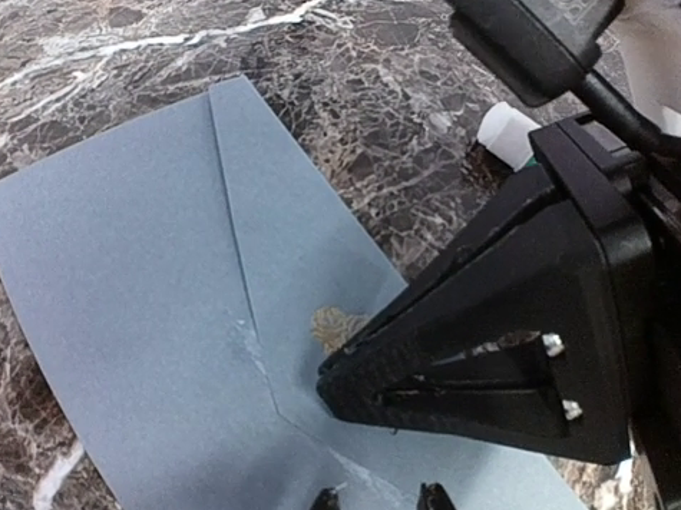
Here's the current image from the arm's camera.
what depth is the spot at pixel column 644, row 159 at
8.7 cm

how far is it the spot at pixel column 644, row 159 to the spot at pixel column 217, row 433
12.2 cm

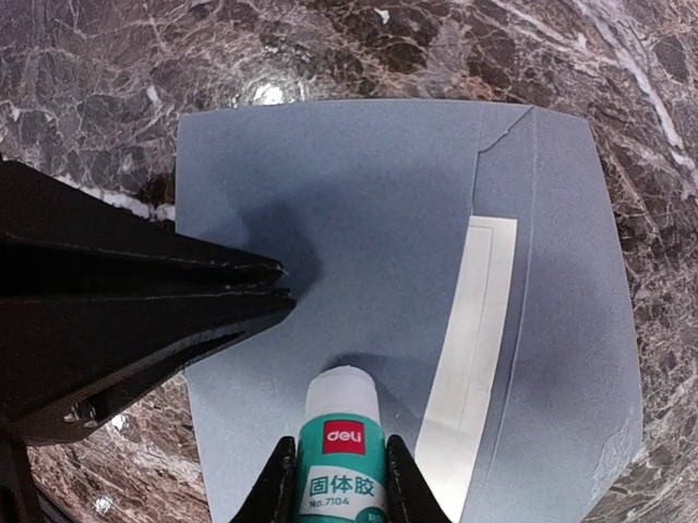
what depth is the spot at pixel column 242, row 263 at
9.1 cm

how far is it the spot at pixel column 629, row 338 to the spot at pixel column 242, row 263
12.3 cm

